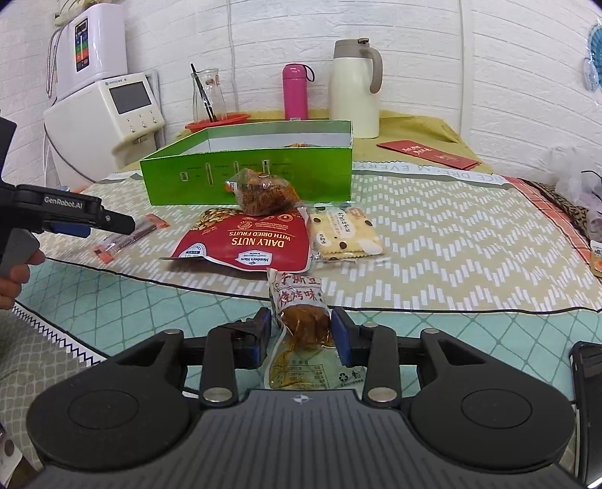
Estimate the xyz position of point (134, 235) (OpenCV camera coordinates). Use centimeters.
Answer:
(-19.8, -1.1, 29.0)

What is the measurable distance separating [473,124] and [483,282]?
682 mm

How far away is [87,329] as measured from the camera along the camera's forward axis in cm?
16.8

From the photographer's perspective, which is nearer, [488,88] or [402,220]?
[402,220]

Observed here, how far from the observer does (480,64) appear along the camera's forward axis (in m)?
0.542

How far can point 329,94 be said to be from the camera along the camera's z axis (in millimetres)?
645

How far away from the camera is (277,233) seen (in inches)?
9.76

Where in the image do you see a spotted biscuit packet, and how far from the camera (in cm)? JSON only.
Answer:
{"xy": [342, 237], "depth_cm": 23.2}

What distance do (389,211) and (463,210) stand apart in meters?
0.097

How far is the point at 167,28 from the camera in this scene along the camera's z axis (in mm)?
637

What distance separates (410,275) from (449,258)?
0.046 meters

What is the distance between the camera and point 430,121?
0.662 m

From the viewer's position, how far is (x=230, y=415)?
0.049 metres

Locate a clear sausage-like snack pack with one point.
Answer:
(301, 320)

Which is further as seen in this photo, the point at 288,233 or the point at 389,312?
the point at 288,233

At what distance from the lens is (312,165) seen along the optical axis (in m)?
0.291

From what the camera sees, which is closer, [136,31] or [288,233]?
[288,233]

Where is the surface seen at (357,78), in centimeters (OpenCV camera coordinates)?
(13.0, -39.0, 57.0)

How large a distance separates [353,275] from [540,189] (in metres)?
0.726
